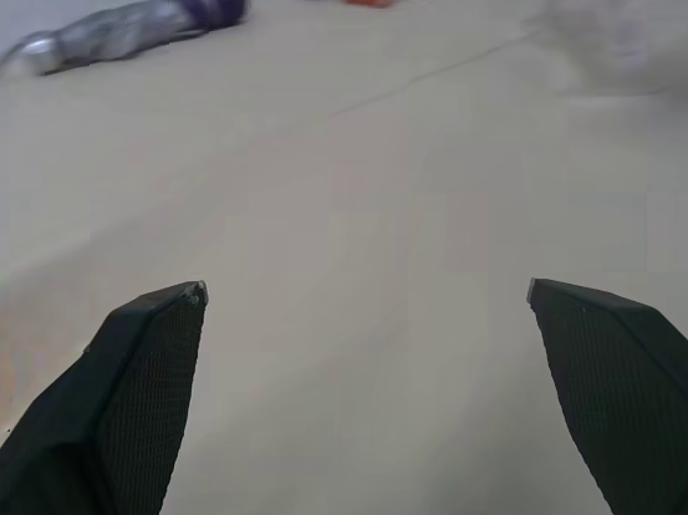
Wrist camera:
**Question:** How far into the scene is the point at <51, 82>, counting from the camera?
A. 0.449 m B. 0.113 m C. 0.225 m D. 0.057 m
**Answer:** A

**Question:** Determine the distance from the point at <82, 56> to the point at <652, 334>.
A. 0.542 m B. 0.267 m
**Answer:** A

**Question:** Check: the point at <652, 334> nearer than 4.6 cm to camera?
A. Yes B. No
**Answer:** B

